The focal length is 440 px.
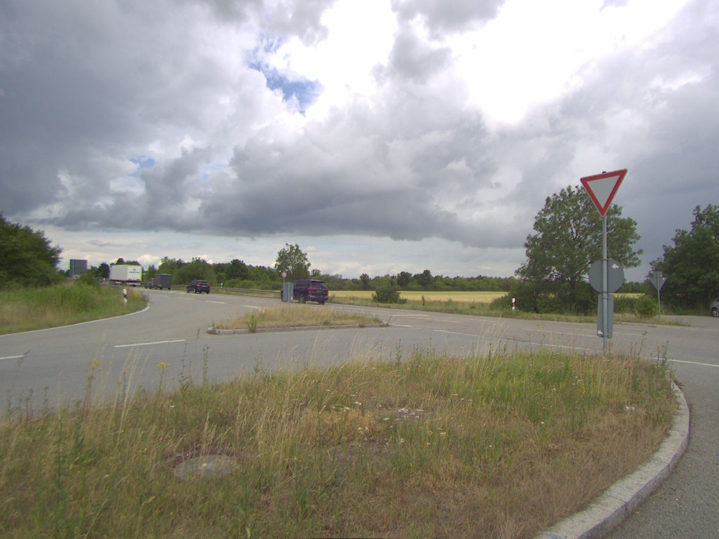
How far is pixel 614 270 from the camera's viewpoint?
95.9ft

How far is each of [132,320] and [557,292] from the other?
2714 centimetres

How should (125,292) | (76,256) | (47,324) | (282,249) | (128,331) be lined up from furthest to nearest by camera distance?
(76,256)
(282,249)
(125,292)
(47,324)
(128,331)

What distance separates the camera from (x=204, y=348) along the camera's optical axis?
8.94 m

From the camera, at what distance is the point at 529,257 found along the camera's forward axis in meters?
30.1

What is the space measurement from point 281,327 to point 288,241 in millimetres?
44323

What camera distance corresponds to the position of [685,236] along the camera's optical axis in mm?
37523

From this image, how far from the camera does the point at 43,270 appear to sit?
1267 inches

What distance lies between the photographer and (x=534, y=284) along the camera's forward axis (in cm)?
3341

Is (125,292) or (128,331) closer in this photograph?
(128,331)

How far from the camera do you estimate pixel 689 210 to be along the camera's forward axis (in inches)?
1530

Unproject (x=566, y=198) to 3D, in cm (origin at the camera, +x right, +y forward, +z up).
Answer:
(1499, 3236, 495)

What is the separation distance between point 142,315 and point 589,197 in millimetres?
15456

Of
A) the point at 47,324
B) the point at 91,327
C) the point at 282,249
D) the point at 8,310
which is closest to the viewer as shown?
the point at 91,327

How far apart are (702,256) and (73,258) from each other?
70.3 m

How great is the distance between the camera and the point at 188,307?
20944mm

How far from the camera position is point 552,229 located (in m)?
30.7

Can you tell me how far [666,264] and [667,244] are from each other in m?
1.78

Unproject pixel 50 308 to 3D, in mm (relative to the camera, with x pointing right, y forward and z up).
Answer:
(-12615, 17782, -1552)

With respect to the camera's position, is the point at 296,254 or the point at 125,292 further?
the point at 296,254

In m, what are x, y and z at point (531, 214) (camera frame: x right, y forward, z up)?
(12.02, 31.24, 3.70)

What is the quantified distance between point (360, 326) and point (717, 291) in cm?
4501

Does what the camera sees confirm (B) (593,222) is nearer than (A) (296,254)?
Yes
